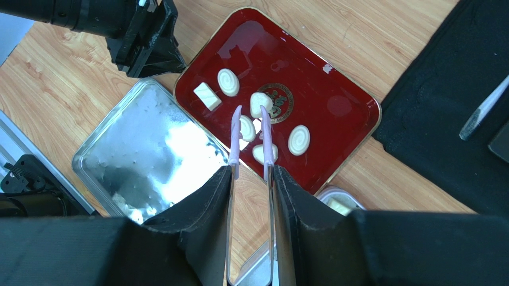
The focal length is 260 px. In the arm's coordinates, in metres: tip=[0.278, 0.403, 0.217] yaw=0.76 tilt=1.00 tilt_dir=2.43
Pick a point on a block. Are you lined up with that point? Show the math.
Block: at (207, 95)
Where the gripper would land if it went straight down: (274, 170)
Error right in the image ≈ -0.088 m
Error up in the image ≈ 0.100 m
Image right, in the arm's axes = (cos(yaw), sin(yaw)) = (cos(0.76), sin(0.76)) = (0.725, 0.689)
Image up, in the arm's axes = (-sin(yaw), cos(yaw)) = (-0.689, 0.725)
Move = error right * image right + error up * image up = -0.088 * (0.725, 0.689) + 0.100 * (-0.689, 0.725) = (-0.133, 0.012) m
New position = tip + move = (0.278, 0.403) + (-0.133, 0.012) = (0.145, 0.415) m
Distance to move = sqrt((-0.133)^2 + 0.012^2) = 0.134 m
Lined up (within 0.02 m)? 0.134 >= 0.02, so no
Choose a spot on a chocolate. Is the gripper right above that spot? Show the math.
Chocolate: at (246, 127)
Where the gripper would land if it went straight down: (274, 170)
Error right in the image ≈ -0.035 m
Error up in the image ≈ 0.056 m
Image right, in the arm's axes = (cos(yaw), sin(yaw)) = (cos(0.76), sin(0.76)) = (0.725, 0.689)
Image up, in the arm's axes = (-sin(yaw), cos(yaw)) = (-0.689, 0.725)
Move = error right * image right + error up * image up = -0.035 * (0.725, 0.689) + 0.056 * (-0.689, 0.725) = (-0.064, 0.016) m
New position = tip + move = (0.278, 0.403) + (-0.064, 0.016) = (0.214, 0.419) m
Distance to move = sqrt((-0.064)^2 + 0.016^2) = 0.066 m
Lined up (within 0.02 m)? 0.066 >= 0.02, so no
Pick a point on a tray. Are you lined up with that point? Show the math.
Tray: at (335, 107)
Where the gripper would land if it went straight down: (274, 170)
Error right in the image ≈ 0.079 m
Error up in the image ≈ 0.081 m
Image right, in the arm's axes = (cos(yaw), sin(yaw)) = (cos(0.76), sin(0.76)) = (0.725, 0.689)
Image up, in the arm's axes = (-sin(yaw), cos(yaw)) = (-0.689, 0.725)
Move = error right * image right + error up * image up = 0.079 * (0.725, 0.689) + 0.081 * (-0.689, 0.725) = (0.001, 0.113) m
New position = tip + move = (0.278, 0.403) + (0.001, 0.113) = (0.279, 0.516) m
Distance to move = sqrt(0.001^2 + 0.113^2) = 0.113 m
Lined up (within 0.02 m)? 0.113 >= 0.02, so no
